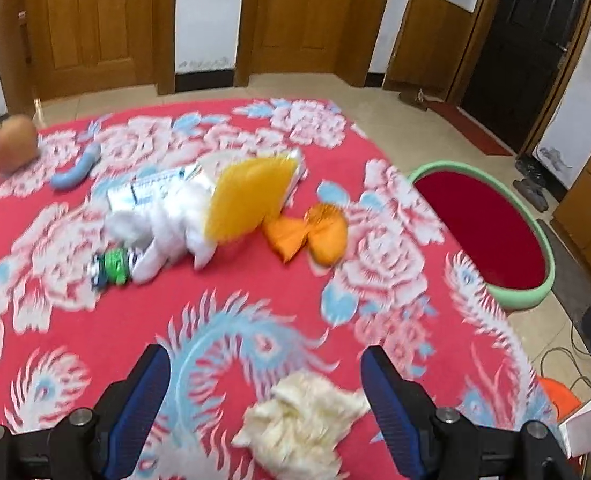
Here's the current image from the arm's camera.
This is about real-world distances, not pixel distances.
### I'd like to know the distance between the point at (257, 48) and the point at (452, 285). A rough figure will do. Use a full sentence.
The actual distance between the point at (257, 48) and the point at (452, 285) is close to 212cm.

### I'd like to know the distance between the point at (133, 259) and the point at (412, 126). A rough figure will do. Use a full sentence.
The actual distance between the point at (133, 259) and the point at (412, 126) is close to 203cm.

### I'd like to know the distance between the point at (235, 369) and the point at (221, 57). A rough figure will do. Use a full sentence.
The actual distance between the point at (235, 369) and the point at (221, 57) is close to 189cm.

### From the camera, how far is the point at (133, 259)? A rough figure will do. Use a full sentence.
Relative to the camera, the point at (133, 259) sits at a depth of 21cm.

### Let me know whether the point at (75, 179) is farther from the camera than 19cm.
Yes.

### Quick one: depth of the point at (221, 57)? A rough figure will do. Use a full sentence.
The range from the camera to the point at (221, 57) is 166cm.

